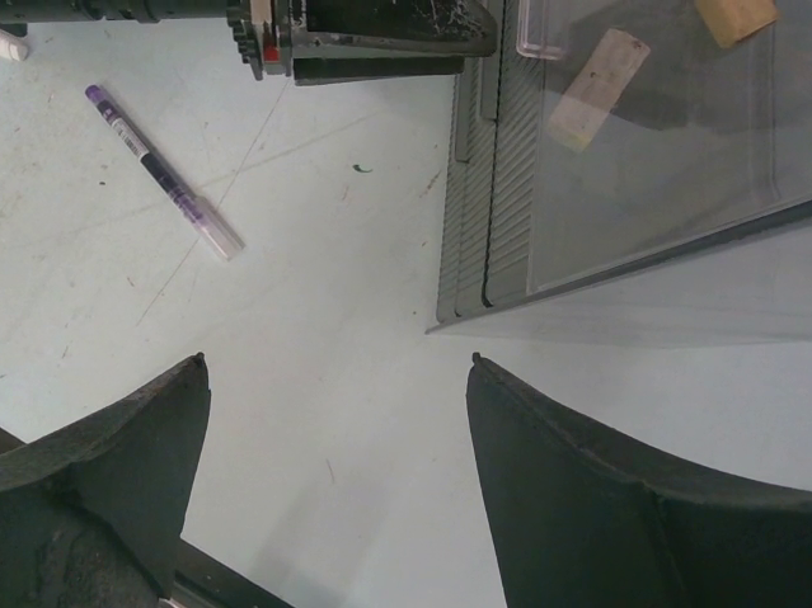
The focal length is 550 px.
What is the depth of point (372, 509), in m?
0.331
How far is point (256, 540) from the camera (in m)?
0.326
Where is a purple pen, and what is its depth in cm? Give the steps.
Position in the image: (205, 218)
Edges: (87, 87), (235, 254)
Apparent size = √((235 − 87)² + (254 − 87)²) = 223 px
Actual size ≈ 14.1 cm
Depth = focal length × actual size ÷ apparent size = 550 × 14.1 ÷ 223 = 34.8 cm
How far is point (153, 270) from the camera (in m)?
0.340
